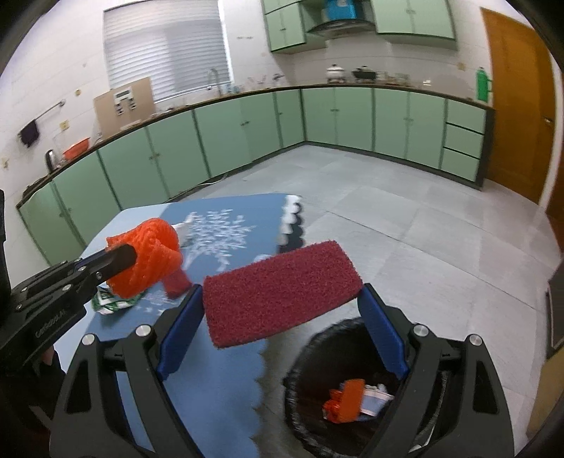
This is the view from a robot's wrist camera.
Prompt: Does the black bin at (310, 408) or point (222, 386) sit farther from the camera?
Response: The black bin at (310, 408) is the farther one.

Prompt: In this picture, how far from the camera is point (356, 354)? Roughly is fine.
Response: Maybe 45 centimeters.

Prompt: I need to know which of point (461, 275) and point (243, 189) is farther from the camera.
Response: The farther one is point (243, 189).

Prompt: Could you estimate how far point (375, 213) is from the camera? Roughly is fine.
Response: Estimated at 123 centimeters.

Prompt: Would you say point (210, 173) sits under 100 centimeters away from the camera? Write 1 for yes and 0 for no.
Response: 0

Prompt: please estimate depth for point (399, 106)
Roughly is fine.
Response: I'd estimate 149 centimeters.

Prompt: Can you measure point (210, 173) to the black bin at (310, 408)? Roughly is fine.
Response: Close to 190 centimeters.

